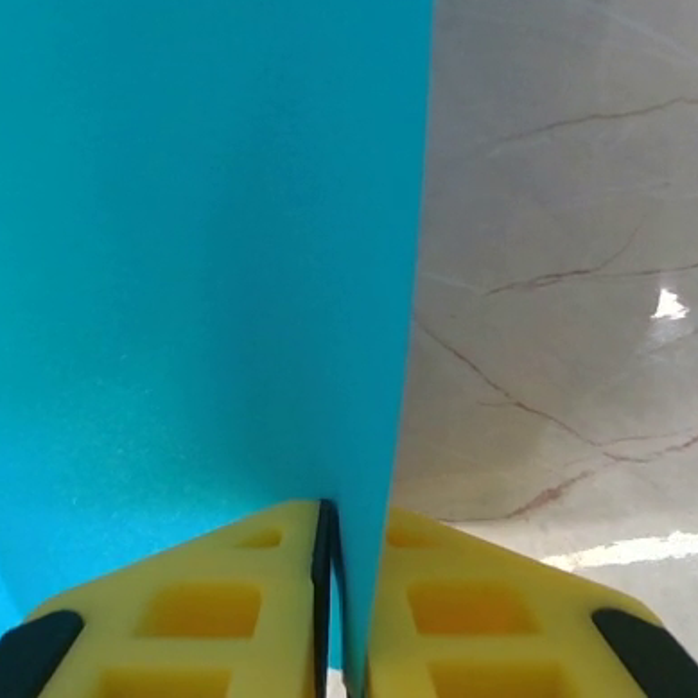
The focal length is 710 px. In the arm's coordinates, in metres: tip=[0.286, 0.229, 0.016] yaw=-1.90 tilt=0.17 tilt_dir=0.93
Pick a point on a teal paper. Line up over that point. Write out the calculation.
Teal paper: pixel (94, 88)
Where the gripper would land: (339, 511)
Error right in the picture ~ -0.027 m
Error up in the picture ~ 0.057 m
Picture right, in the arm's axes = (cos(yaw), sin(yaw)) = (cos(-1.90), sin(-1.90)) = (-0.323, -0.946)
Picture up, in the arm's axes = (-sin(yaw), cos(yaw)) = (0.946, -0.323)
Move = error right * picture right + error up * picture up = -0.027 * (-0.323, -0.946) + 0.057 * (0.946, -0.323) = (0.063, 0.007) m
Goal = tip + move = (0.286, 0.229) + (0.063, 0.007) = (0.349, 0.236) m
Length of the move = sqrt(0.063**2 + 0.007**2) = 0.063 m
Already lined up (within 0.02 m)? 0.063 >= 0.02, so no
